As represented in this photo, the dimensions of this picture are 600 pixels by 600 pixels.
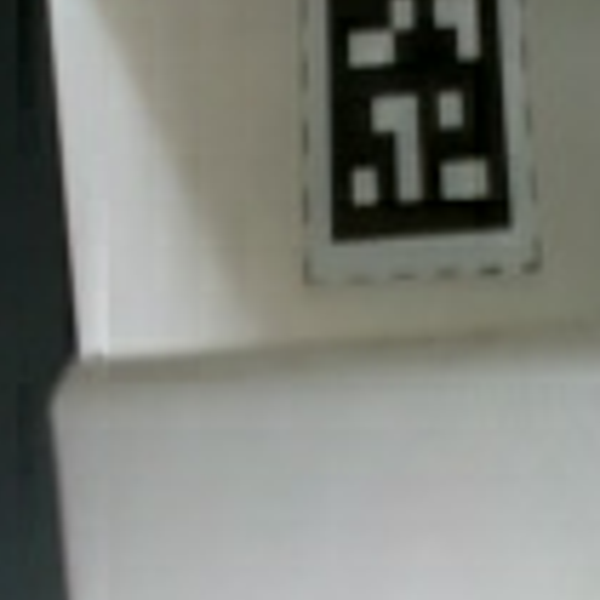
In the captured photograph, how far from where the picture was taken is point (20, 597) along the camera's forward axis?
0.136m

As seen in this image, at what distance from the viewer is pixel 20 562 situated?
0.135 metres

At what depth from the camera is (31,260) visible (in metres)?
0.128

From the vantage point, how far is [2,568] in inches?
5.32

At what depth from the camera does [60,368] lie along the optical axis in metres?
0.130

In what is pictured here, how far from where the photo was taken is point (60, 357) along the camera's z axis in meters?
0.130

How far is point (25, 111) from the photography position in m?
0.125

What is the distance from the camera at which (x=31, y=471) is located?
133mm

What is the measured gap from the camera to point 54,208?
127mm
